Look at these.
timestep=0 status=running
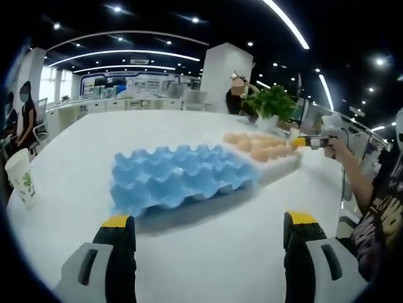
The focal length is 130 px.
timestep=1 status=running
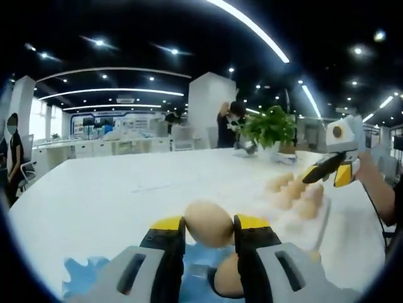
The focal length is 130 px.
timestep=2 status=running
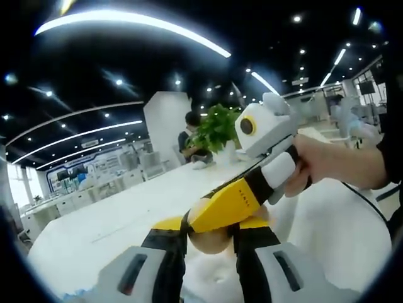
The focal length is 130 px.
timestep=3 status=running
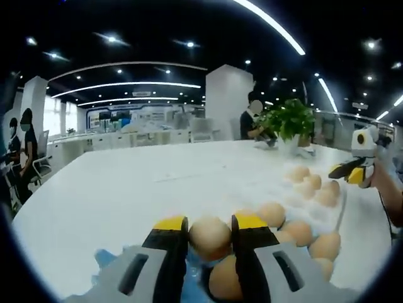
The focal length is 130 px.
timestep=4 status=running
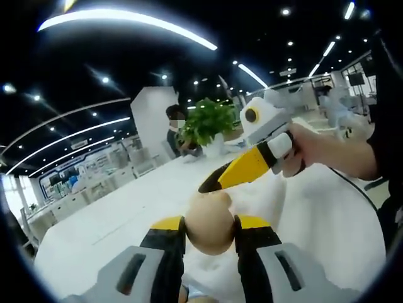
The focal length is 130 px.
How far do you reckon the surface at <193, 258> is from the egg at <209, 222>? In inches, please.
It's about 4.2 in.
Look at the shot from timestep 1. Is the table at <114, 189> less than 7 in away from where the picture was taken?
No.
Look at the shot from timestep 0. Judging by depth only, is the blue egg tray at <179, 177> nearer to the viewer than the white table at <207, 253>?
No.
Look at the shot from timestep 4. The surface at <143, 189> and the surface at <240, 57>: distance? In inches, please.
Just about 168.6 in.
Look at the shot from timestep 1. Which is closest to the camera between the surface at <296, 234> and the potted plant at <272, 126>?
The surface at <296, 234>, it seems.
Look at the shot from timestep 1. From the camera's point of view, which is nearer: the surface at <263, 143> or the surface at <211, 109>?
The surface at <263, 143> is closer.
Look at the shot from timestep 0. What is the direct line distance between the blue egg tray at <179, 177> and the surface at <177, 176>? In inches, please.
Around 0.1 in, point to point.
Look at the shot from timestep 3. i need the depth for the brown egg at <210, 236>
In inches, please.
Depth: 3.4 in.
